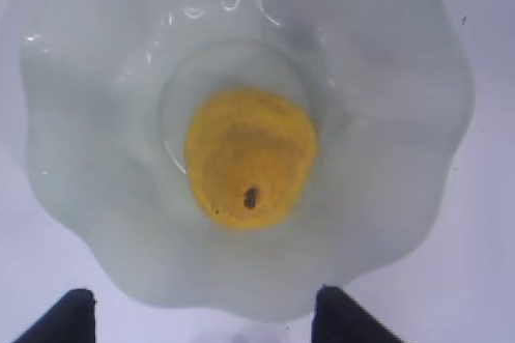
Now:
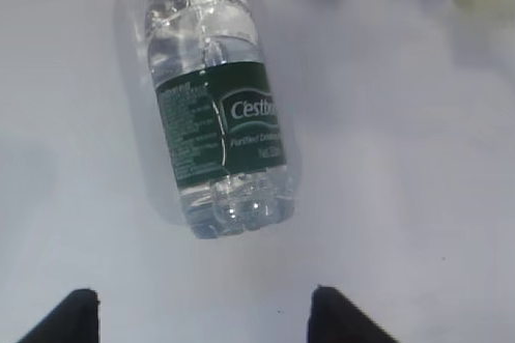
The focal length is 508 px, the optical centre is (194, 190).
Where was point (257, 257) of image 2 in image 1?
out of view
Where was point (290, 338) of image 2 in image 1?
out of view
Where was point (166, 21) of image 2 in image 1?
out of view
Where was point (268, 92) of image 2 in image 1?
out of view
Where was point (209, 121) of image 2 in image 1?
out of view
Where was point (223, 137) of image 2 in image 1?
out of view
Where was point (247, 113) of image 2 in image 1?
out of view
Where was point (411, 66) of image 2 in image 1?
out of view
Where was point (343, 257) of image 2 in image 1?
out of view
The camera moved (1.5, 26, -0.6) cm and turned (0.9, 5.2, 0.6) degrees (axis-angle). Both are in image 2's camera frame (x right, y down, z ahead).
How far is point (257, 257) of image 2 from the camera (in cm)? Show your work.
Match in image 1: out of view, so can't triangulate
Depth by eye ≈ 30.1 cm
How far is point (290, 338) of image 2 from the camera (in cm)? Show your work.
Match in image 1: out of view, so can't triangulate
Depth by eye ≈ 30.2 cm
